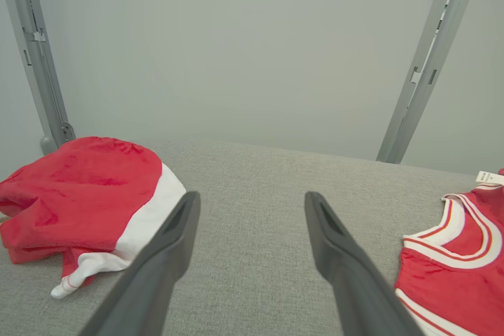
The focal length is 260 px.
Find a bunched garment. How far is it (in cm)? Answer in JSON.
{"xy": [84, 200], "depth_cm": 24.7}
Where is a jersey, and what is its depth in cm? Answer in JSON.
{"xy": [477, 269], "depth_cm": 23.9}
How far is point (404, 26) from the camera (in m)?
0.585
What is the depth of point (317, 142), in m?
0.757
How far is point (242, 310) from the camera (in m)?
0.204
